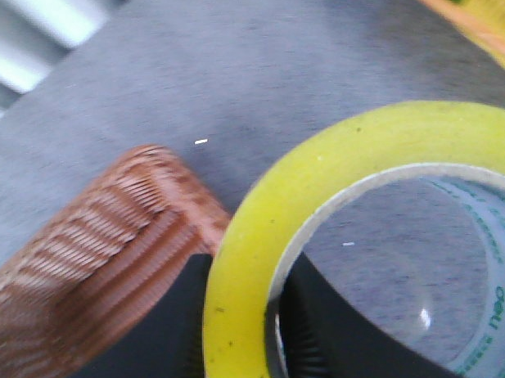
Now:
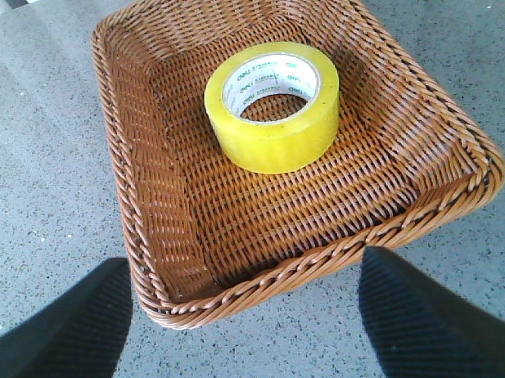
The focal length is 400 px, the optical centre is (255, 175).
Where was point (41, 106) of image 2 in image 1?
out of view
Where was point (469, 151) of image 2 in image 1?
out of view
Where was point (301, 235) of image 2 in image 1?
out of view
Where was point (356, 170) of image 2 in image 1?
out of view
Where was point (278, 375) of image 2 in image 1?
out of view
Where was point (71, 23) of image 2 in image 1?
out of view
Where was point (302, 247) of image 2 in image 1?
out of view
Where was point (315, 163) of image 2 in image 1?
out of view
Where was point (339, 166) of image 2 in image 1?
out of view
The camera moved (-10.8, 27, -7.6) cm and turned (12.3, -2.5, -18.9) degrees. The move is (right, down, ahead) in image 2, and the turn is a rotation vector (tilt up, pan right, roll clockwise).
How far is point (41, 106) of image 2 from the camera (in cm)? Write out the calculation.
Same point in image 1: out of view, so can't triangulate
Depth by eye ~ 46.4 cm
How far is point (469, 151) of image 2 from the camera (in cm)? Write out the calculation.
Same point in image 1: out of view, so can't triangulate
Depth by eye ~ 26.3 cm
